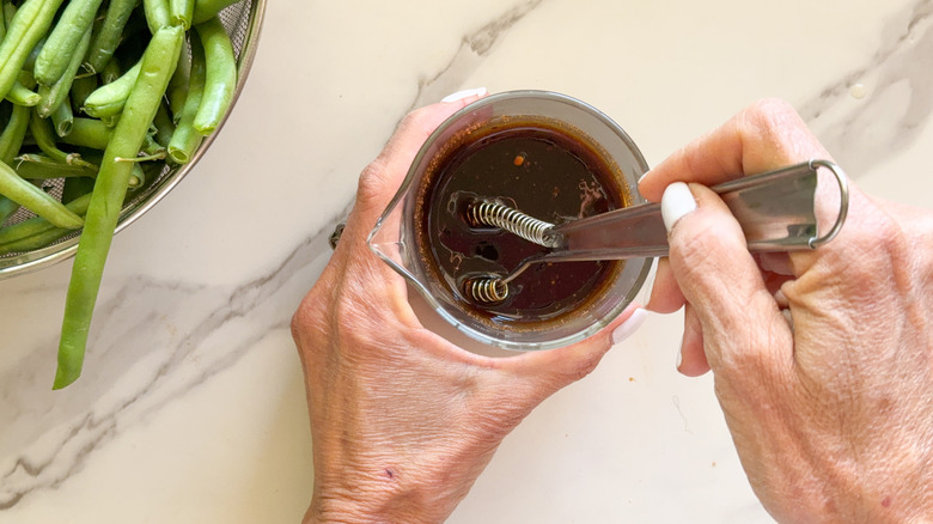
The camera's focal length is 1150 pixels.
<question>Would the glass measuring cup go between two walls 5 centimeters apart? Answer yes or no.</question>
<answer>No.</answer>
<question>Would the dark brown sauce go between two walls 6 centimeters apart? Answer yes or no.</question>
<answer>No.</answer>
<question>Would the green bean @ (114,199) go between two walls 2.1 centimeters apart? Answer yes or no.</question>
<answer>Yes.</answer>
<question>In this picture, how far from the camera is the glass measuring cup? No need to be exact. Reply in plain English.</question>
<answer>It's 44 centimeters away.</answer>
